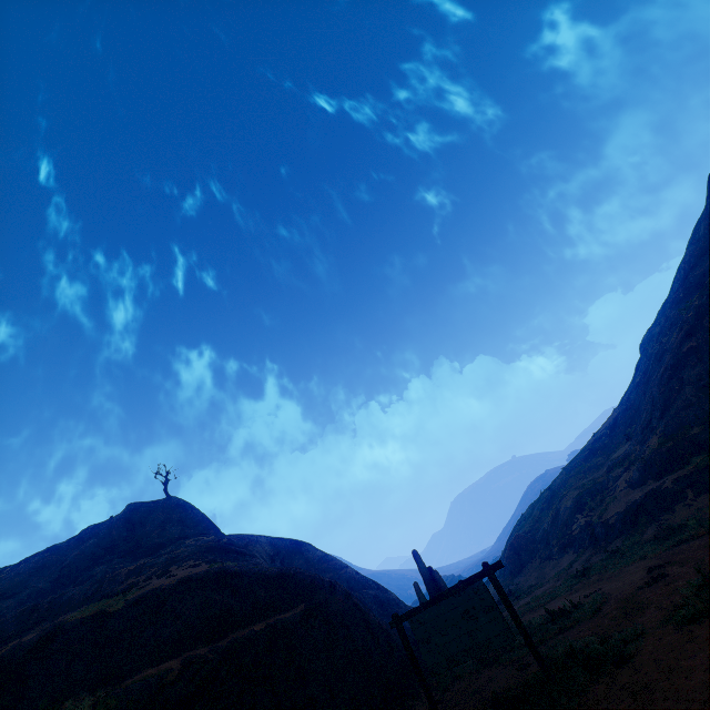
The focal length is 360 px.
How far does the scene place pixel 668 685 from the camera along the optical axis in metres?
4.95

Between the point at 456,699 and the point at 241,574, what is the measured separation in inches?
387

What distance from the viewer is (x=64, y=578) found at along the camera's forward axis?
26.6m

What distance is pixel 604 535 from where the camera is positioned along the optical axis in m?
21.8

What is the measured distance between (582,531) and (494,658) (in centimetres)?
1981

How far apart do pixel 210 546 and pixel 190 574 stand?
32.8ft

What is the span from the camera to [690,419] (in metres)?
20.8

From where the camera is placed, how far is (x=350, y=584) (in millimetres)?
31297

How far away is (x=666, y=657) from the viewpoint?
5.72m

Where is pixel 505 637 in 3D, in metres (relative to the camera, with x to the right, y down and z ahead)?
(3.06, 5.75, 7.23)

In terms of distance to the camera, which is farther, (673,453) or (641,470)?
(641,470)

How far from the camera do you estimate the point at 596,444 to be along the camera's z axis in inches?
1590

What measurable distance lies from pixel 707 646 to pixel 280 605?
514 inches

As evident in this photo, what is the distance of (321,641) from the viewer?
11.7m

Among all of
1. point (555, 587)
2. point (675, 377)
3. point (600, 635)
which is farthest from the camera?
point (675, 377)

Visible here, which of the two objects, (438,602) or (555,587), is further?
(555,587)

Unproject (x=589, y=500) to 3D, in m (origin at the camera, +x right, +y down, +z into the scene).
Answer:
(18.82, 11.70, 28.47)

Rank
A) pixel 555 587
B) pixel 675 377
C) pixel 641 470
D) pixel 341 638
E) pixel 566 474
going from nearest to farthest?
pixel 341 638
pixel 555 587
pixel 641 470
pixel 675 377
pixel 566 474

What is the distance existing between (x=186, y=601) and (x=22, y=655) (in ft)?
17.9

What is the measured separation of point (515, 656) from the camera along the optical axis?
10102 millimetres

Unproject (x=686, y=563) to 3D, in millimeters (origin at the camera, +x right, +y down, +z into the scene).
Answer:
(9496, 5965, 10180)

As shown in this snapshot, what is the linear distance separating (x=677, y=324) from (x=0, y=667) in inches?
1860

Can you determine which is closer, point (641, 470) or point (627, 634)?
point (627, 634)
